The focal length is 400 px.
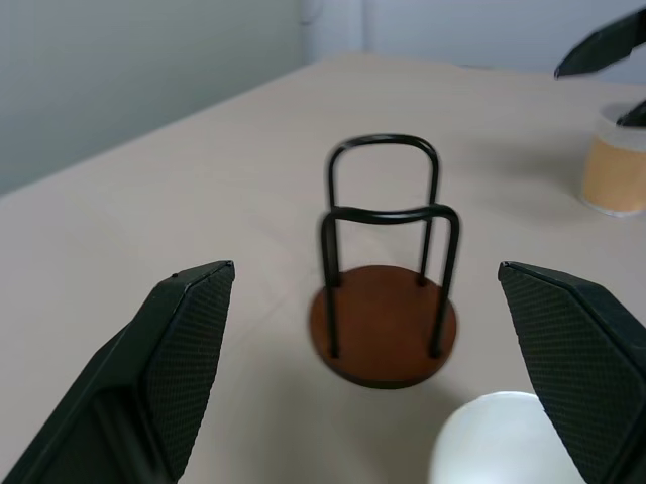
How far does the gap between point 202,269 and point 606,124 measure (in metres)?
0.361

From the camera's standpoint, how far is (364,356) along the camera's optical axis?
247 millimetres

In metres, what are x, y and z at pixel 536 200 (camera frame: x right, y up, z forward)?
(0.203, 0.042, 0.376)

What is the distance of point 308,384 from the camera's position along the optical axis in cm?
24.4

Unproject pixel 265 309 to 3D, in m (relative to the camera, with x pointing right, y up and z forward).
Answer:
(-0.042, -0.048, 0.295)

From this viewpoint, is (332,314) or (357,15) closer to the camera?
(332,314)

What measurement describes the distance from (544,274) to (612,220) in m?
0.335

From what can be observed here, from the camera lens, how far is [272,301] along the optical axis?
300 millimetres

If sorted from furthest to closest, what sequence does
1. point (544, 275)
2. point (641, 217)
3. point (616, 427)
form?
1. point (641, 217)
2. point (544, 275)
3. point (616, 427)

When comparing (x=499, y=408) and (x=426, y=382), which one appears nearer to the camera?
(x=499, y=408)

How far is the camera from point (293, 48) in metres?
0.957

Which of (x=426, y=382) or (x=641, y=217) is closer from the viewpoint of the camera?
(x=426, y=382)

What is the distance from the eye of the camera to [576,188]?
386 mm

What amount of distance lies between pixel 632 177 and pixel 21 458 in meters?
0.406

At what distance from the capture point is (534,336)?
8.7 cm

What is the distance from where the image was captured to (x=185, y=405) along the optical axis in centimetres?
7.1

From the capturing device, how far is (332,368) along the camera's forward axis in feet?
0.811

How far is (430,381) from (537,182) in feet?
0.858

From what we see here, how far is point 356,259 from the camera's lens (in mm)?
328

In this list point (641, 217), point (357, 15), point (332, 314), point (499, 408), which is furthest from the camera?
point (357, 15)

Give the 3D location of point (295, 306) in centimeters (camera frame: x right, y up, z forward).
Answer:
(-2.1, -4.6, 29.5)

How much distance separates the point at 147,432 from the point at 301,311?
0.756 ft

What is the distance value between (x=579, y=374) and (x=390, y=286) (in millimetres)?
221
